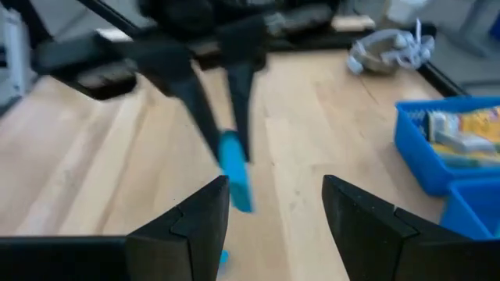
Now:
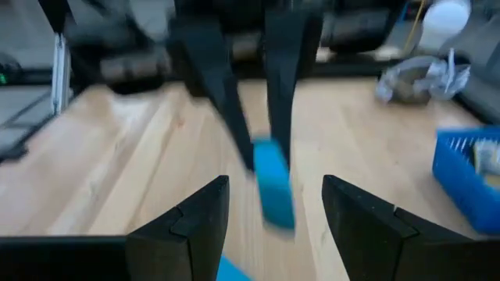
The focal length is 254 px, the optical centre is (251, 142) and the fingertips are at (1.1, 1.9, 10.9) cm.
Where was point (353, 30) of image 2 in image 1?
[303, 21]
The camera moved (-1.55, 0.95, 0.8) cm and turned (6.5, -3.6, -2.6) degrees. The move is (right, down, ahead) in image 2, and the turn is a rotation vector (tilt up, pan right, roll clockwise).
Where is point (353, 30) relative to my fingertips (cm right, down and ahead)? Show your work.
In image 1: (303, 21)
Lens distortion: small
Corrected for the turn = (303, 21) rotated by (-6.5, 3.6, 2.6) degrees = (322, 56)
Shift in x = 322 - 353 = -31 px
Pixels from centre = 322 - 251 = 71 px
Depth = (focal length * move right - pixels from centre * move ahead) / shift = (254 * (-1.55) - 71 * 0.8) / (-31) = (-393.7 - 56.8) / (-31) = -450.5 / (-31) = 14.5 cm
Right of the camera = (x - centre x) * depth / focal length = (353 - 251) * 14.5 / 254 = 5.8 cm
Down from the camera = (y - centre y) * depth / focal length = (30 - 142) * 14.5 / 254 = -6.4 cm
From the fingertips = (right, down, depth) - fingertips = (5.8, -6.4, 14.5) - (1.1, 1.9, 10.9) = (4.7, -8.3, 3.6) cm
Would closing now pinch that exact spot? no
